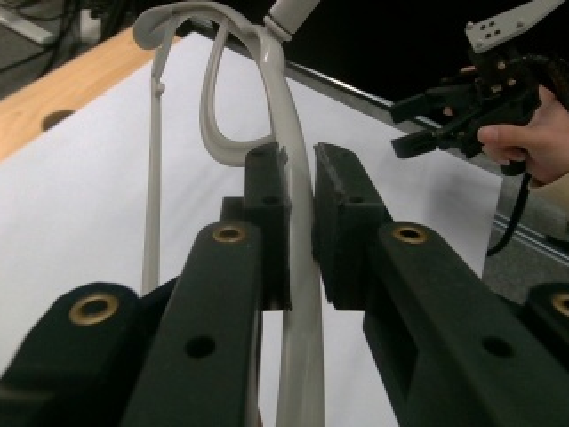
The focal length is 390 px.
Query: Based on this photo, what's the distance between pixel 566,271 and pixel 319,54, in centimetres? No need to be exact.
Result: about 120 centimetres
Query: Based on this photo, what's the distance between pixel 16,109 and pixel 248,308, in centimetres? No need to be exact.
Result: about 54 centimetres
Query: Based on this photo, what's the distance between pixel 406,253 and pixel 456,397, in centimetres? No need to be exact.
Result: about 3 centimetres
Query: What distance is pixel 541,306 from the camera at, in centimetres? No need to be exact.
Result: about 6 centimetres
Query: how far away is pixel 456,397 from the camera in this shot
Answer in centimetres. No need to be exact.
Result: about 5 centimetres
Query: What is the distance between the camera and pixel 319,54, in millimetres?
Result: about 710 millimetres
